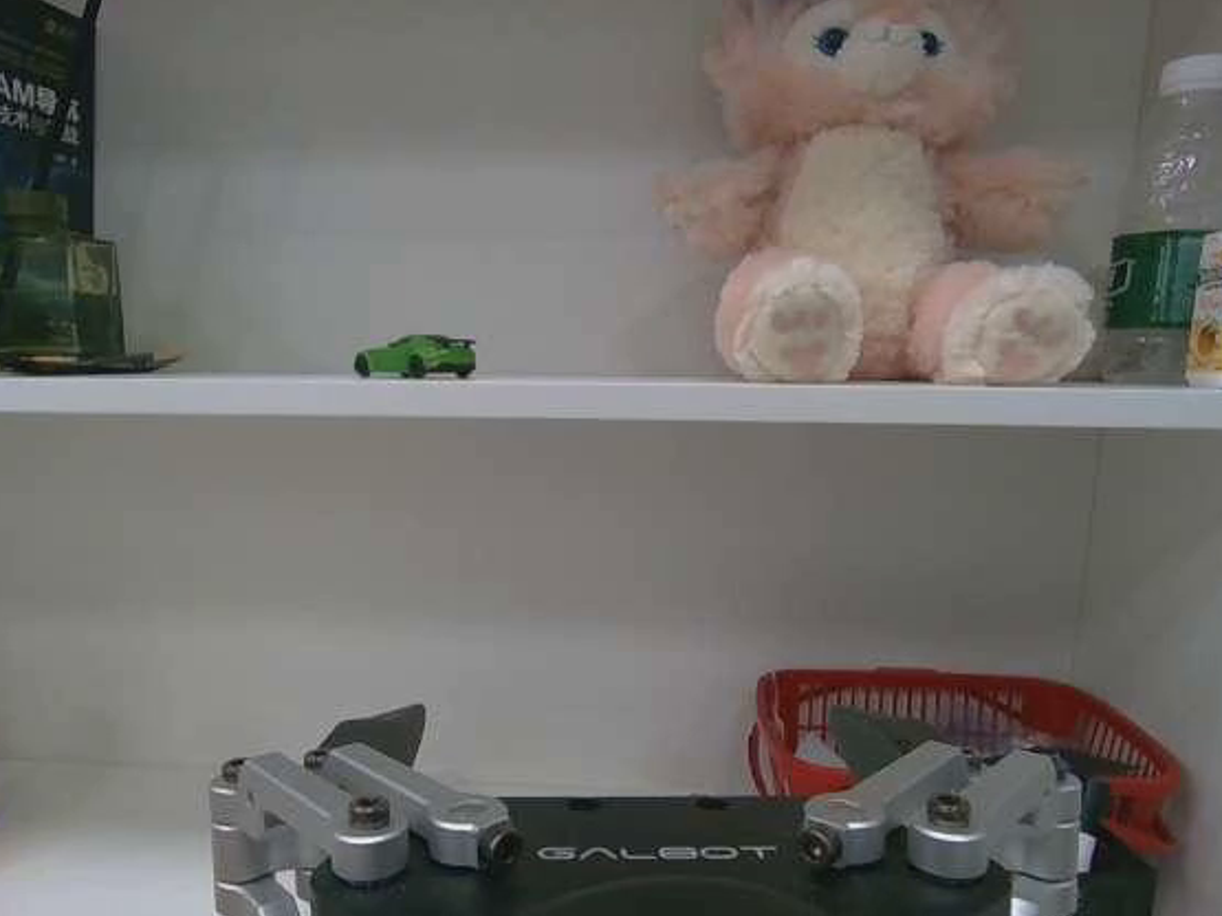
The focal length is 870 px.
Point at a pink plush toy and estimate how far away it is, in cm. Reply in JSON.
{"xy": [862, 86], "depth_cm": 50.0}
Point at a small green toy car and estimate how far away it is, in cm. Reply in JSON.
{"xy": [417, 355], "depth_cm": 48.5}
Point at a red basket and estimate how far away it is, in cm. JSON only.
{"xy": [985, 710], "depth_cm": 67.8}
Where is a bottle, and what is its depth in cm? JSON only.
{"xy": [1185, 197], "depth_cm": 48.1}
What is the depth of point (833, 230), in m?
0.499
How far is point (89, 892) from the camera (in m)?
0.583
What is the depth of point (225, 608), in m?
0.728
